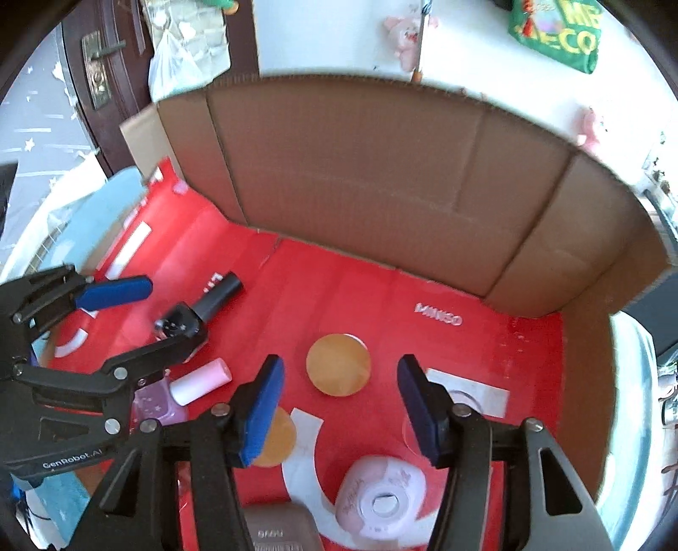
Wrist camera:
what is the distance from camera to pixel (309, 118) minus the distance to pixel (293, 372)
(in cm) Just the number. -4.2
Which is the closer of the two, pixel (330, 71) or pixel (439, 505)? pixel (330, 71)
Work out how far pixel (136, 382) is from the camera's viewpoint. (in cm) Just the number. 8.9
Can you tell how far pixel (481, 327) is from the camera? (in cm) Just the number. 16.9
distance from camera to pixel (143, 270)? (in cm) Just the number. 17.0
